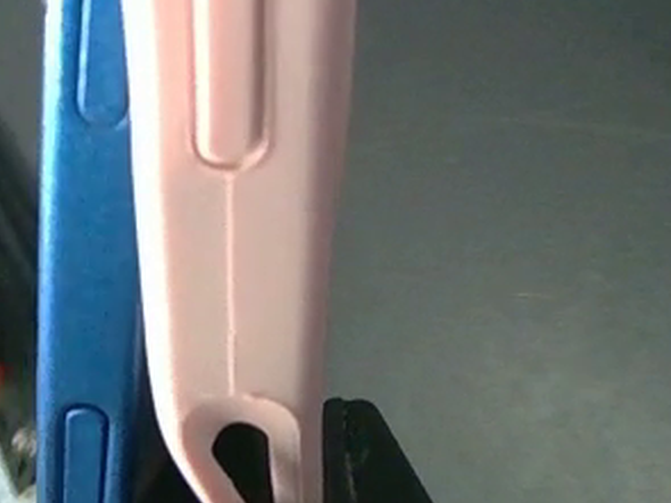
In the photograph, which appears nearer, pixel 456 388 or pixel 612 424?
pixel 612 424

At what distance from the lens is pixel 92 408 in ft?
0.228

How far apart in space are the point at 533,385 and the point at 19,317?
305 millimetres

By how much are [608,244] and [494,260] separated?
33 millimetres

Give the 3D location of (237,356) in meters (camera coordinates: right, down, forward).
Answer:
(-0.006, 0.007, 0.058)

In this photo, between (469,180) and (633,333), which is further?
(469,180)

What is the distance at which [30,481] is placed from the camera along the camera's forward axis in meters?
0.430

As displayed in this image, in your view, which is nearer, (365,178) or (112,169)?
(112,169)

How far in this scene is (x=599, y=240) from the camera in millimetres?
220

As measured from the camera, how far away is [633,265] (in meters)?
0.214

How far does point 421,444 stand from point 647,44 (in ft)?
0.405

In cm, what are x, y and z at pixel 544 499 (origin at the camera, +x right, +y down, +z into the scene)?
(5.0, 6.0, 23.0)

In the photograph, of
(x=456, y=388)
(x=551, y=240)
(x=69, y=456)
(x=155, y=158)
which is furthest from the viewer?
(x=456, y=388)

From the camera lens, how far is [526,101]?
0.236 metres

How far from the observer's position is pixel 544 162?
0.232m

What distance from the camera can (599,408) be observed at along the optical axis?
0.219m

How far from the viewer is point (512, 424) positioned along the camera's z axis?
0.779ft

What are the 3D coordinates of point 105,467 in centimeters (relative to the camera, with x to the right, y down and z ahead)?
(-1.9, 1.7, 7.3)

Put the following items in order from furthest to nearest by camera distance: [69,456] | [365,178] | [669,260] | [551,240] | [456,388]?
[365,178], [456,388], [551,240], [669,260], [69,456]

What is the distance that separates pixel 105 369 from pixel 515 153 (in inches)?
7.32

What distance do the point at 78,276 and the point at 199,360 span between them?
13 millimetres

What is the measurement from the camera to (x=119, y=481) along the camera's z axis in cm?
7.3
